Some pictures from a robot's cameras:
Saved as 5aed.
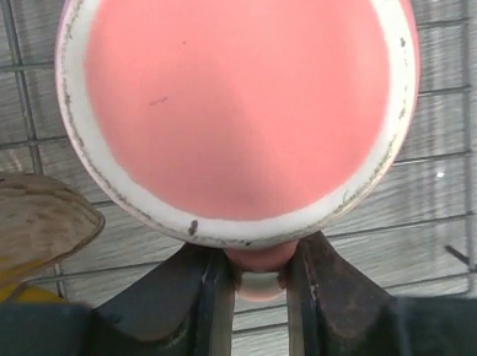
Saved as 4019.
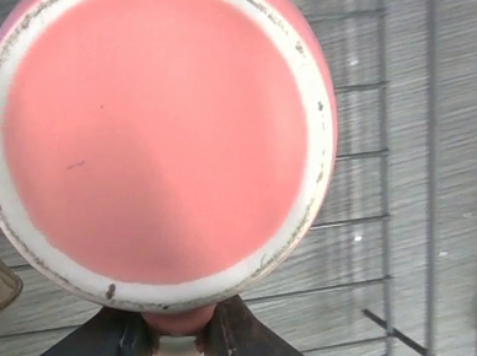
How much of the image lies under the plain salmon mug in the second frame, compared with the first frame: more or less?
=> less
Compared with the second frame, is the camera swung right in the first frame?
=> no
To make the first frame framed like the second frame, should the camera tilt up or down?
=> up
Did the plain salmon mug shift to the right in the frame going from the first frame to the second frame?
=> no
